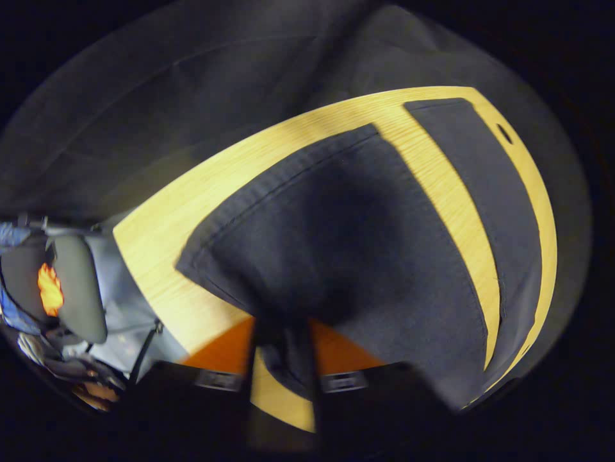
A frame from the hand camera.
Is the surface at (x=335, y=225) farther from the camera than the surface at (x=239, y=339), or is it the other way around? Tell me briefly.
The surface at (x=335, y=225) is farther.
What distance separates the surface at (x=133, y=260) from the camera? No need to be exact. Tell me briefly.
That's 123 millimetres.
Length of the straight line joining the surface at (x=218, y=237) and the surface at (x=434, y=285)? No need to be exact. Tell me briefly.
About 185 millimetres.
Along the viewing direction, how far away is the surface at (x=434, y=285)? No need to be exact. Tell me briefly.
Close to 153 millimetres.
